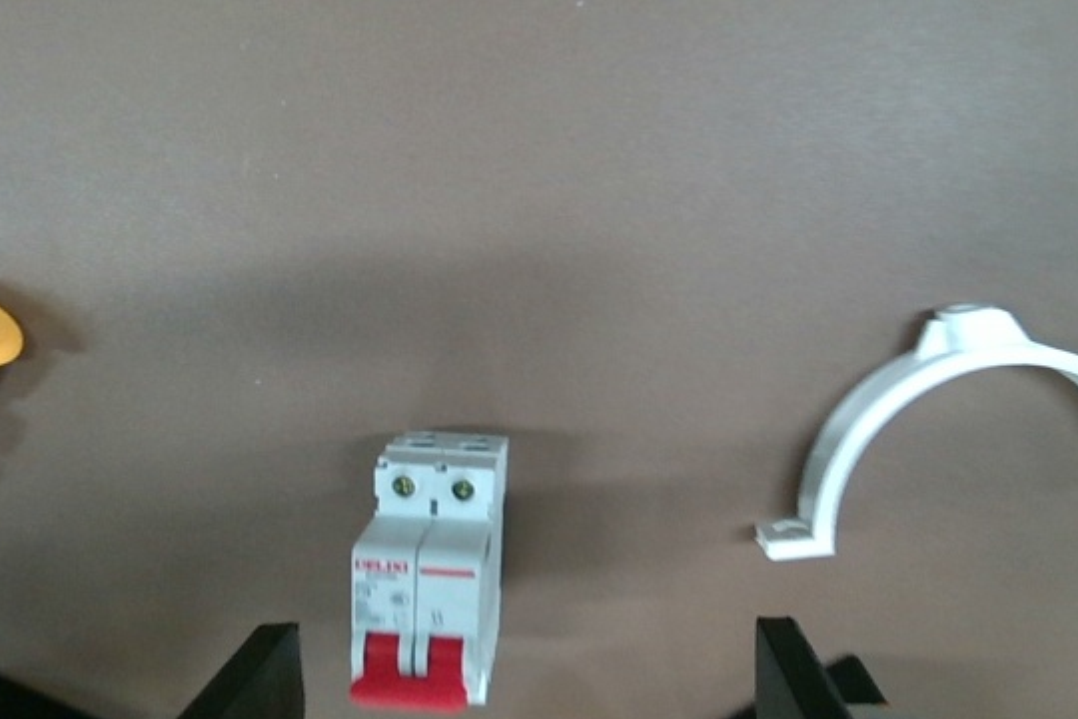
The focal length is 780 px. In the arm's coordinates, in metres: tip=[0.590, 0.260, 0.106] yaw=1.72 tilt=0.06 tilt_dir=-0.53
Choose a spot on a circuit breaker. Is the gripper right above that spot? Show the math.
Circuit breaker: at (430, 566)
Going straight down, the gripper lands at: (557, 473)
Offset right in the image ≈ -0.031 m
Offset up in the image ≈ -0.005 m
Image right, in the arm's axes = (cos(yaw), sin(yaw)) = (cos(1.72), sin(1.72)) = (-0.149, 0.989)
Image up, in the arm's axes = (-sin(yaw), cos(yaw)) = (-0.989, -0.149)
Move = offset right · image right + offset up · image up = -0.031 · (-0.149, 0.989) + (-0.005) · (-0.989, -0.149) = (0.010, -0.030) m
New position = tip + move = (0.590, 0.260) + (0.010, -0.030) = (0.600, 0.230) m
Length of the move = √(0.010² + (-0.030)²) = 0.032 m
Lined up (within 0.02 m)? 0.032 ≥ 0.02, so no
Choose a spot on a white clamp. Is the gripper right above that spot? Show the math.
White clamp: at (979, 342)
Going straight down, the gripper lands at: (557, 473)
Offset right in the image ≈ 0.136 m
Offset up in the image ≈ 0.047 m
Image right, in the arm's axes = (cos(yaw), sin(yaw)) = (cos(1.72), sin(1.72)) = (-0.149, 0.989)
Image up, in the arm's axes = (-sin(yaw), cos(yaw)) = (-0.989, -0.149)
Move = offset right · image right + offset up · image up = 0.136 · (-0.149, 0.989) + 0.047 · (-0.989, -0.149) = (-0.067, 0.128) m
New position = tip + move = (0.590, 0.260) + (-0.067, 0.128) = (0.523, 0.388) m
Length of the move = √((-0.067)² + 0.128²) = 0.144 m
Lined up (within 0.02 m)? 0.144 ≥ 0.02, so no
